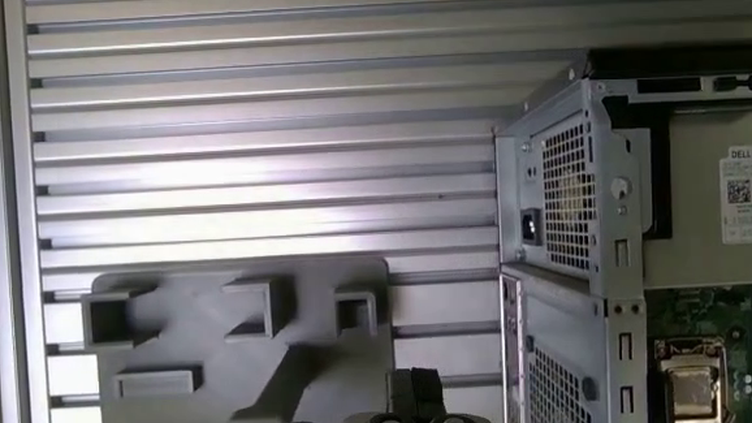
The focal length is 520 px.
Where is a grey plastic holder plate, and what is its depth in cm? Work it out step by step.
Position in the image: (223, 354)
Opposite edges: (101, 386), (391, 359)
Size in the image = √((391 − 101)² + (386 − 359)²) = 291 px
Real size ≈ 21.4 cm
Distance from the camera = focal length × real size ÷ size in the image = 520 × 21.4 ÷ 291 = 38.2 cm
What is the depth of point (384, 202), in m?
0.379
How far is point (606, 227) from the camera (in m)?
0.207
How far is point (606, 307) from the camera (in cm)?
20.8
